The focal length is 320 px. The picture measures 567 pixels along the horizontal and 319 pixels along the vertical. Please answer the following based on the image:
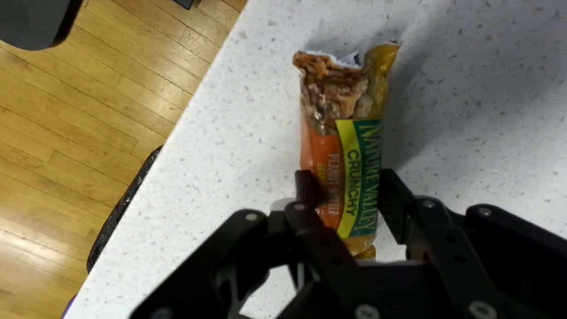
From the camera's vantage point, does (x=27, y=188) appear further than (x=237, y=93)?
Yes

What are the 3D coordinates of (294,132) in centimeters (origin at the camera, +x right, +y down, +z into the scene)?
(0.4, -1.3, 17.8)

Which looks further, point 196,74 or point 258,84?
point 196,74

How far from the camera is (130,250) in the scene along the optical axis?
20.3 centimetres

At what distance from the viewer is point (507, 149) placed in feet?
0.627

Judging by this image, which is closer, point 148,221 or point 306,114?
point 306,114

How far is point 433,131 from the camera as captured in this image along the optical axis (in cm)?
18.3

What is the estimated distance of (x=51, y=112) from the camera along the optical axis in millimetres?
1007

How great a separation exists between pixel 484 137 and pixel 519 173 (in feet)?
0.124

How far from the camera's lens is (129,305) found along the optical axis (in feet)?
0.730

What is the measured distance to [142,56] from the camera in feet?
3.143

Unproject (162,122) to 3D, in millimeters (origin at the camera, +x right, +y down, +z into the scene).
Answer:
(-400, -106, 1046)

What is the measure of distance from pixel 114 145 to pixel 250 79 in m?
1.056

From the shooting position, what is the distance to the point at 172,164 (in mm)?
181

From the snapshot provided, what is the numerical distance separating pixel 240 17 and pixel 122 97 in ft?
3.244

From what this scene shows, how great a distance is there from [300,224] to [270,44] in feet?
0.300

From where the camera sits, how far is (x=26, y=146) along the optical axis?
3.437 ft

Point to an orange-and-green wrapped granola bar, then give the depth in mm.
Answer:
[350, 141], 144 mm
